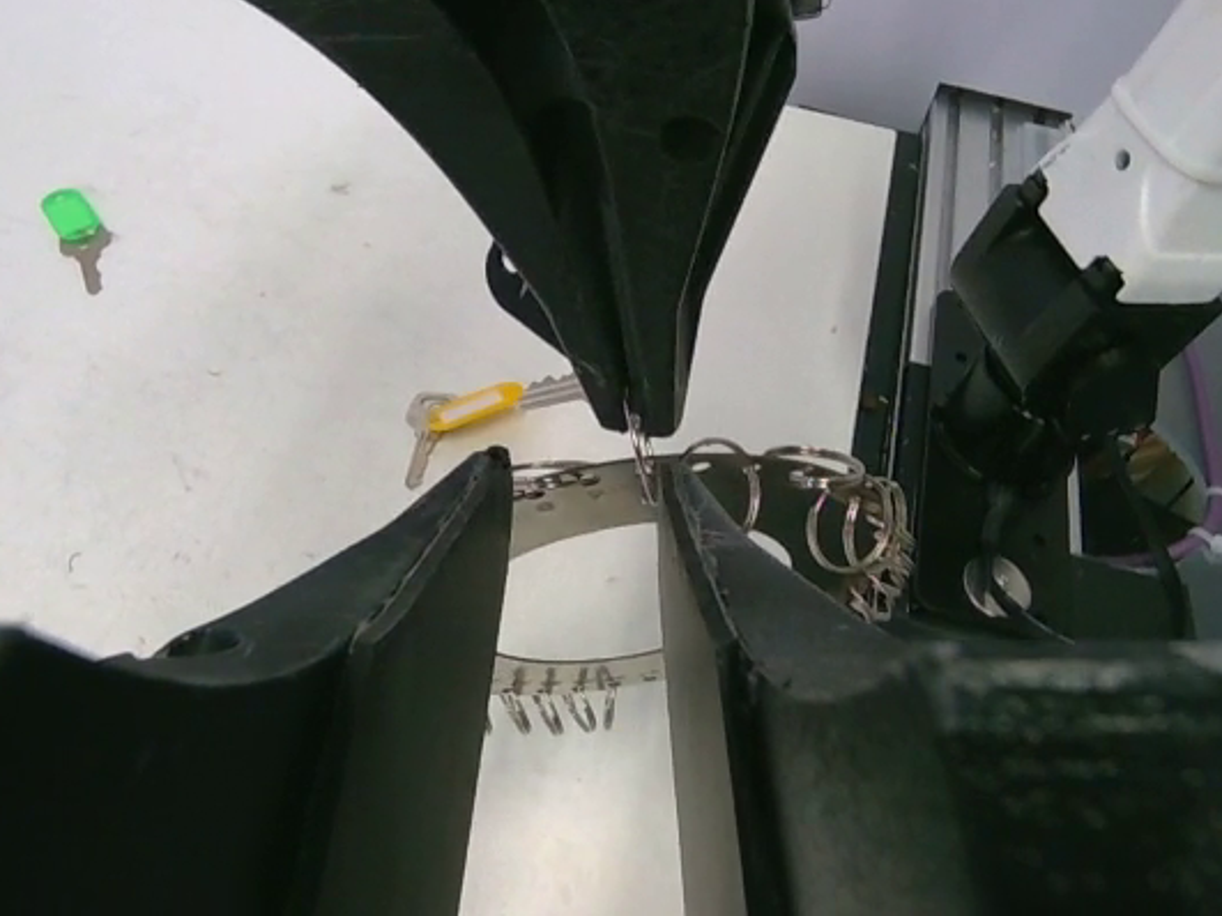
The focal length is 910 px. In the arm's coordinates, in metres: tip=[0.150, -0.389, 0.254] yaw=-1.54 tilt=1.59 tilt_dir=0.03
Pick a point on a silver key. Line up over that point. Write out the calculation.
Silver key: pixel (426, 399)
Spot straight below the gripper: (579, 477)
Error right in the image ≈ -0.069 m
Error up in the image ≈ 0.196 m
Image right, in the arm's axes = (cos(yaw), sin(yaw)) = (cos(-1.54), sin(-1.54)) = (0.031, -1.000)
Image up, in the arm's axes = (-sin(yaw), cos(yaw)) = (1.000, 0.031)
Move = error right × image right + error up × image up = -0.069 × (0.031, -1.000) + 0.196 × (1.000, 0.031) = (0.194, 0.075) m
New position = tip + move = (0.150, -0.389) + (0.194, 0.075) = (0.344, -0.314) m
Distance to move = √(0.194² + 0.075²) = 0.208 m
Already lined up (within 0.02 m)? 0.208 ≥ 0.02, so no
